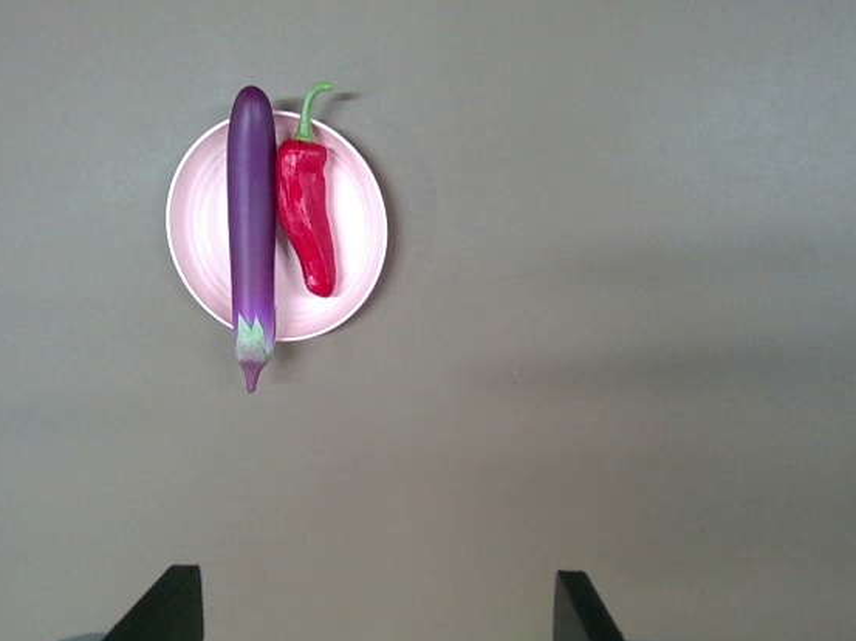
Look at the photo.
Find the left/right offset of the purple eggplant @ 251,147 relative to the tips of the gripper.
12.2 centimeters left

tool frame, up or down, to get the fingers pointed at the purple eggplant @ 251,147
up

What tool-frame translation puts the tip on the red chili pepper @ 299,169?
8.7 centimeters left, 20.5 centimeters up, 34.9 centimeters forward

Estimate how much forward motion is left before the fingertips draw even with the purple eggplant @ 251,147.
about 33.2 centimeters

